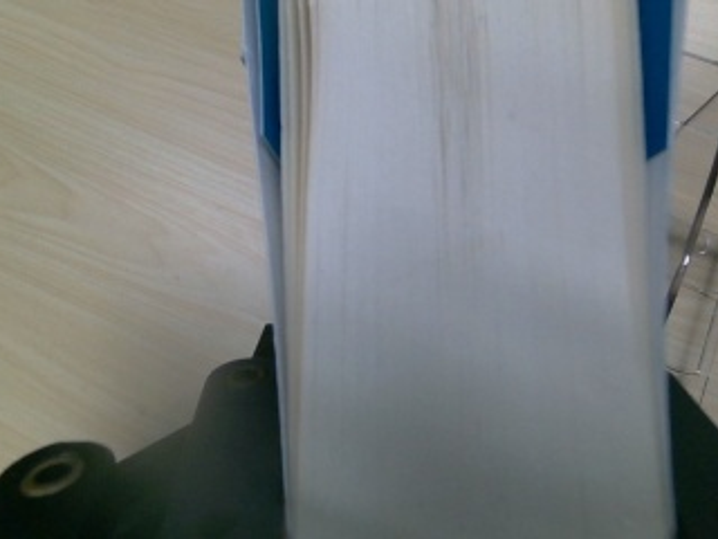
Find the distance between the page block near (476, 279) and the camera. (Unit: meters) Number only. 0.064
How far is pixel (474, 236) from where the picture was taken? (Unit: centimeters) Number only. 6.4
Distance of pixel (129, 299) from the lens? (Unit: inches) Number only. 12.7
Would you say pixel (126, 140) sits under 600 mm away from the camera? Yes
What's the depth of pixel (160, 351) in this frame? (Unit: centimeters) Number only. 31.2
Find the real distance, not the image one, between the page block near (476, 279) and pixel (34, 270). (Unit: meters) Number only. 0.357
